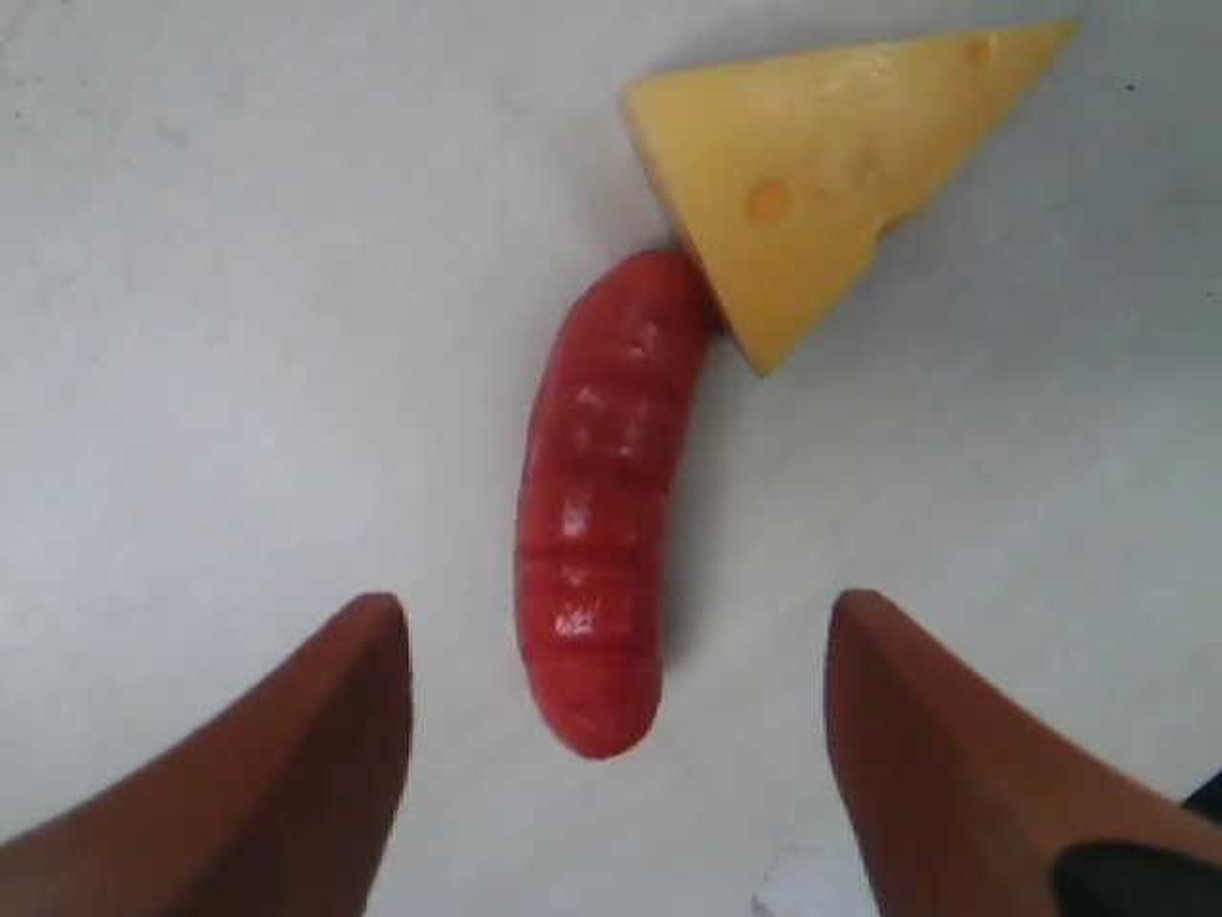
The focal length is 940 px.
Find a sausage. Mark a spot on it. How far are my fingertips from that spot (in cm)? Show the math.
Where the fingertips would meet: pixel (620, 667), depth ≈ 12.0 cm
Sausage: pixel (602, 516), depth ≈ 16.1 cm
Forward = object depth - fingertip depth = 16.1 - 12.0 = 4.1 cm
Right of the fingertips ≈ -0.3 cm
Down from the fingertips ≈ -1.5 cm
Distance = sqrt(forward^2 + right^2 + down^2) = sqrt(4.1^2 + (-0.3)^2 + (-1.5)^2) = 4.4 cm
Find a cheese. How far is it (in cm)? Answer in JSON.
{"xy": [820, 172], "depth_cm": 14.7}
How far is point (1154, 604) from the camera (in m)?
0.21
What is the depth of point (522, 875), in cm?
21.2
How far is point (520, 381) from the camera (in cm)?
18.2
